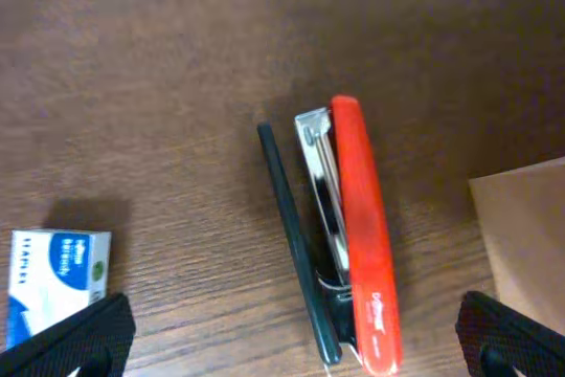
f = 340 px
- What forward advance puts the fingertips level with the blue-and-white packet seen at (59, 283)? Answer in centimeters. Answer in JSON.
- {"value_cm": 2.5}
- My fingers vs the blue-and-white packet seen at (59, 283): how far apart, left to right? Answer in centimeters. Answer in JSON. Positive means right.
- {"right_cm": -8.8}
